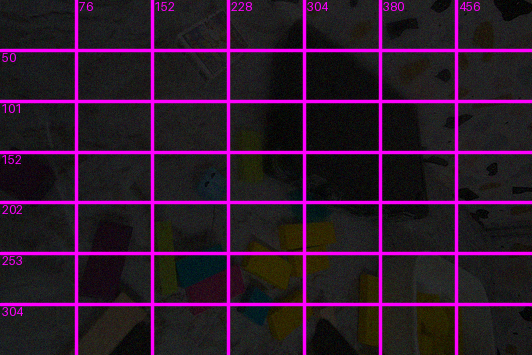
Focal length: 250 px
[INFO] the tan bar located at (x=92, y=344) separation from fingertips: 16.3 centimeters
